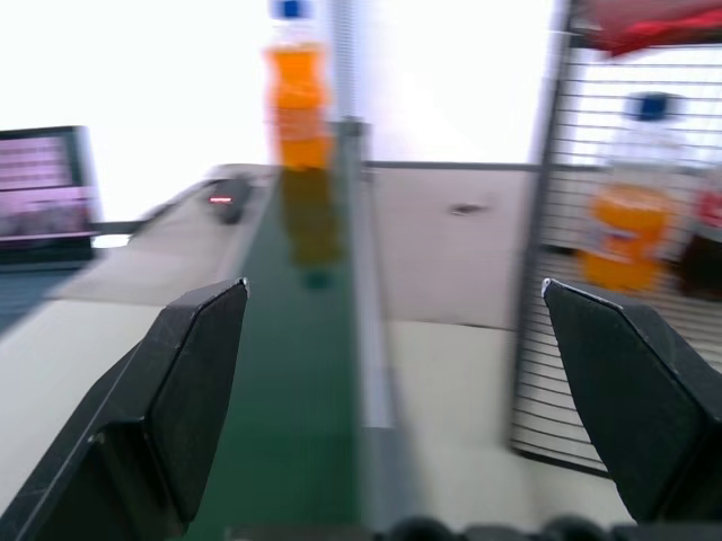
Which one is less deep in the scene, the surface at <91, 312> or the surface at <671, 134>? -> surface at <671, 134>
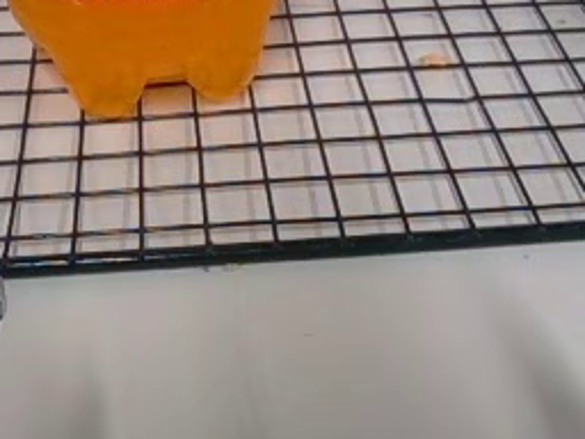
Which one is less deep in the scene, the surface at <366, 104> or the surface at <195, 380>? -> surface at <195, 380>
